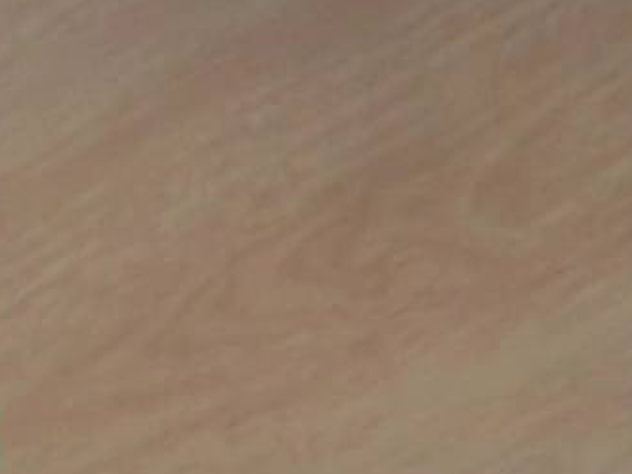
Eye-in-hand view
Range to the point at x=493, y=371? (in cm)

26.6 cm.

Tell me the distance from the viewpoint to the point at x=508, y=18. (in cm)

27.7 cm.

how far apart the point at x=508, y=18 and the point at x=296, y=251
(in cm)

11.6 cm.

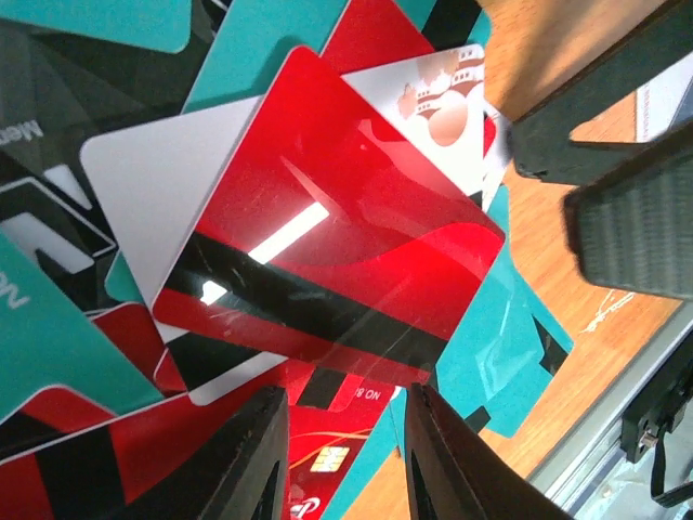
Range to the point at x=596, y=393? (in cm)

24.3 cm.

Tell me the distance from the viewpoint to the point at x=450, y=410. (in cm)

7.8 cm.

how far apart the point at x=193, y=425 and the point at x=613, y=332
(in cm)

21.9 cm.

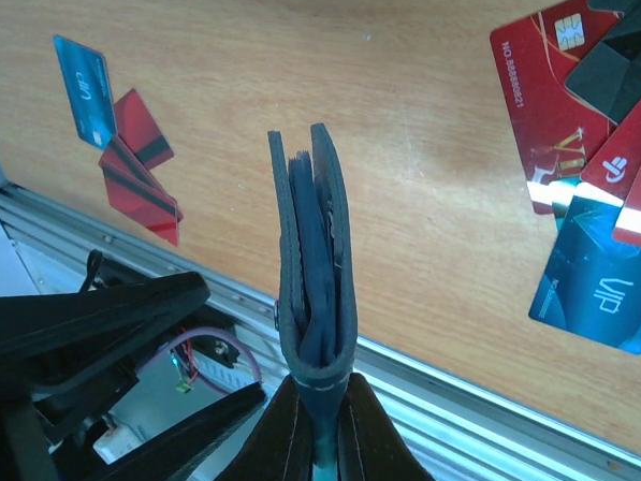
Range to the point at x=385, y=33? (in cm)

19.1 cm.

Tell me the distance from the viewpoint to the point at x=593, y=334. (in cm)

21.5 cm.

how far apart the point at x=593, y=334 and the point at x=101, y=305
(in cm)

22.6 cm.

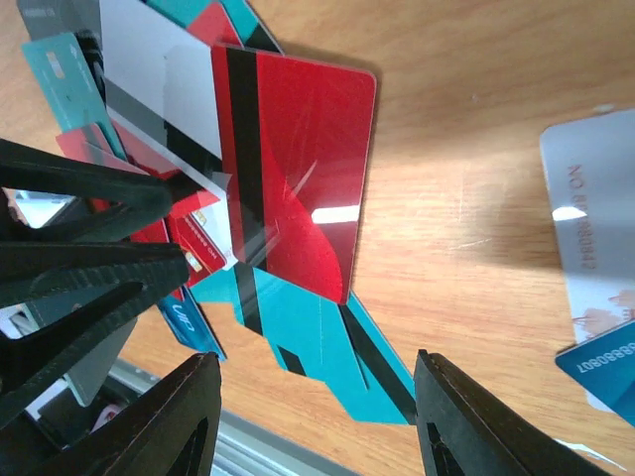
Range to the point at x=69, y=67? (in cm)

16.7 cm.

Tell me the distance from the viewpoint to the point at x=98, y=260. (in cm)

11.3 cm.

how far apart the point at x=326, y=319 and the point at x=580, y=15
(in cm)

12.7 cm.

